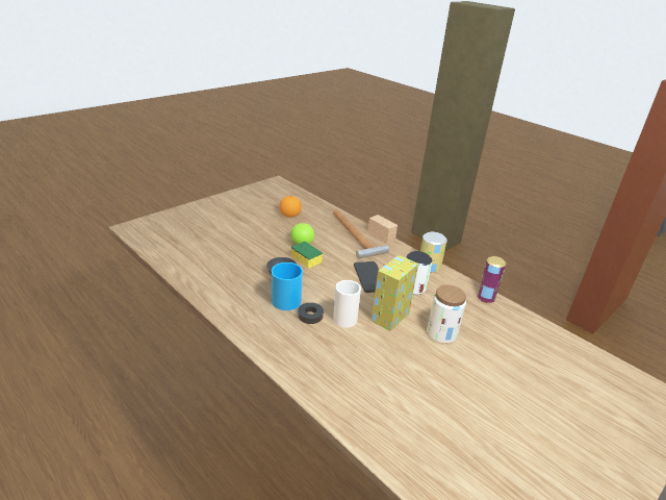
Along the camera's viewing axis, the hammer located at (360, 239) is one hundred sixty-nine centimetres out.
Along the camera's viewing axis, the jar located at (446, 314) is one hundred twenty-six centimetres out.
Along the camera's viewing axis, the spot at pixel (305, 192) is two hundred two centimetres out.
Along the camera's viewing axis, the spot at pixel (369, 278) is one hundred fifty-two centimetres out.
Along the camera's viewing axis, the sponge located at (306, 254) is one hundred fifty-six centimetres out.
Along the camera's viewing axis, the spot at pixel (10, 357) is two hundred twenty centimetres out.
